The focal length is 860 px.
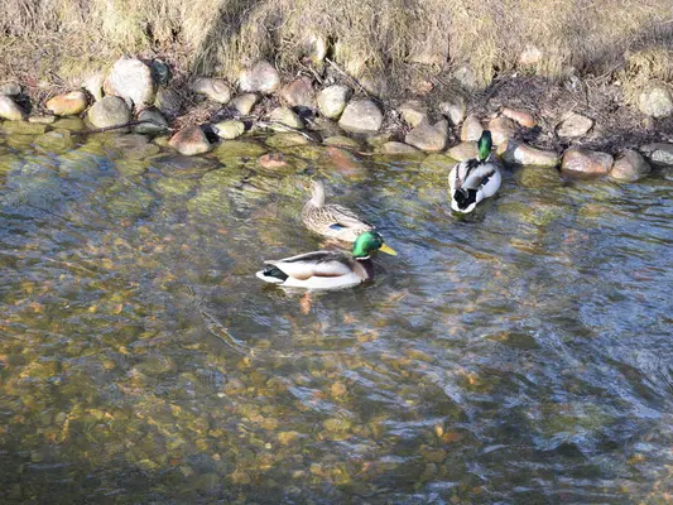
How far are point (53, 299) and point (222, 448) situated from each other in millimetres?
2249

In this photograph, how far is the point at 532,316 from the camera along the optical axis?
6986 mm

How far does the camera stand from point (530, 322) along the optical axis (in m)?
6.89

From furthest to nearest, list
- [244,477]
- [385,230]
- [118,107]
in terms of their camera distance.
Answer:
1. [118,107]
2. [385,230]
3. [244,477]

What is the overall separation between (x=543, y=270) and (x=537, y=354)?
145 centimetres

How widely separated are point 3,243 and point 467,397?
4291 mm

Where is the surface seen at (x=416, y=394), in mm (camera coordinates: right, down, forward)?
(551, 985, 5985)

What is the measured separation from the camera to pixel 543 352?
6.49 meters

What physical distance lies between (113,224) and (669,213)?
5722 mm

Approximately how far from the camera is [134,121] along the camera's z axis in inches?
408

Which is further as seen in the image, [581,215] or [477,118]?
[477,118]

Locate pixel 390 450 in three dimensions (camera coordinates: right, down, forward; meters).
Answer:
(0.34, 1.24, 5.43)

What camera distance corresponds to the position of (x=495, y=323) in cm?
687

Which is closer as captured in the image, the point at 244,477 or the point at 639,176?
the point at 244,477

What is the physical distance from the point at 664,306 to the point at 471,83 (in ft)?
16.1

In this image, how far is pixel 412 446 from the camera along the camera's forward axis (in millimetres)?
5462

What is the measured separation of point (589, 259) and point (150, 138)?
5.23 m

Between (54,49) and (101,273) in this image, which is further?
(54,49)

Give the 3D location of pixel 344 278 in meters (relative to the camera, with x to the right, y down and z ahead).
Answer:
(0.06, 0.22, 7.38)

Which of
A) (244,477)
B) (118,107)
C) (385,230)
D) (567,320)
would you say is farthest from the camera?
(118,107)

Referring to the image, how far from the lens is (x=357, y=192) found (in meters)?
9.32

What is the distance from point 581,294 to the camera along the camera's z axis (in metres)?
7.35

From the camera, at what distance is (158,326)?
6556mm
